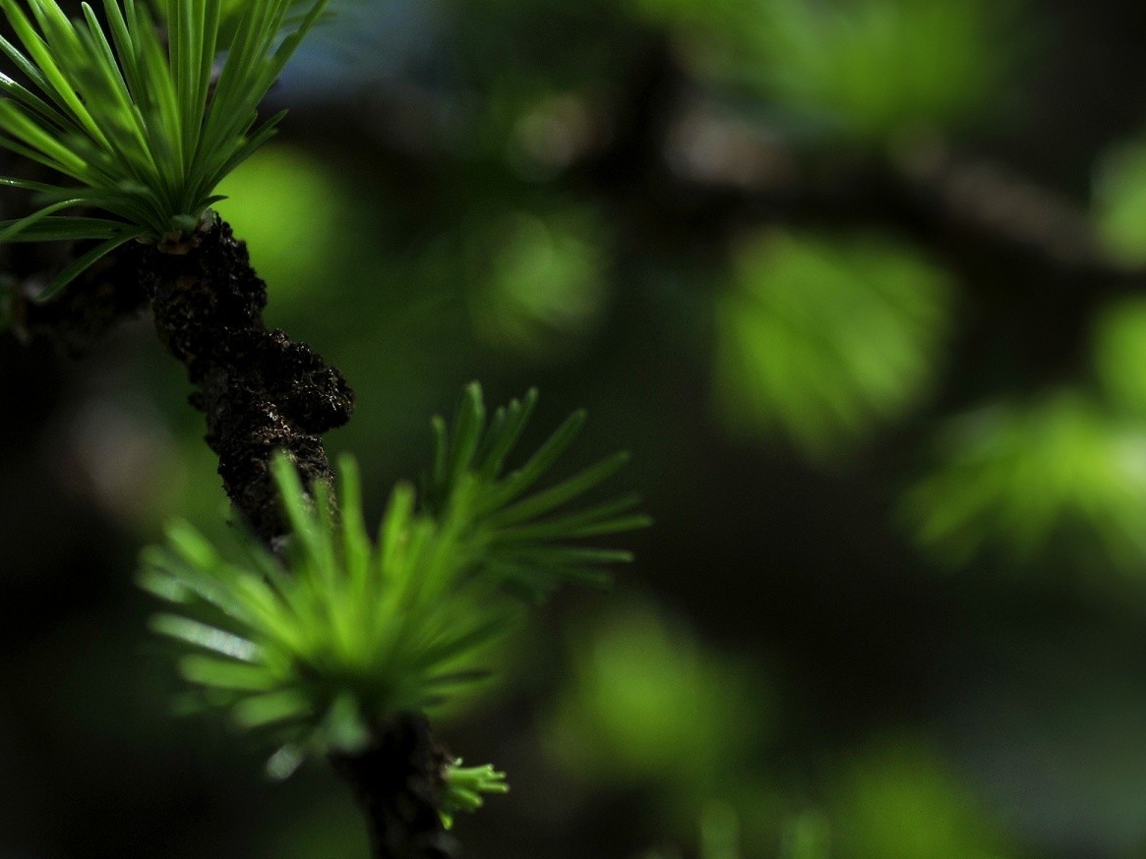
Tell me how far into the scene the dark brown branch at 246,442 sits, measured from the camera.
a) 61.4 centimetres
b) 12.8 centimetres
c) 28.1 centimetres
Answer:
b)
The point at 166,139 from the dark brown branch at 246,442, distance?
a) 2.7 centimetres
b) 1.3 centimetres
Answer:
a)
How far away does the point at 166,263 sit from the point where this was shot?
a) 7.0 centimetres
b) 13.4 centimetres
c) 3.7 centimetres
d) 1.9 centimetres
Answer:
b)
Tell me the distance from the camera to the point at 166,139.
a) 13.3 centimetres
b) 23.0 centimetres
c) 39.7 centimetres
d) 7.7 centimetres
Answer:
a)
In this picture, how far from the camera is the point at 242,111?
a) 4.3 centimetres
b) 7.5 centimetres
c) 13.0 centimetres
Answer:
c)
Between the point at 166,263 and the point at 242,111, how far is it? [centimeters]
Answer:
1.5 centimetres
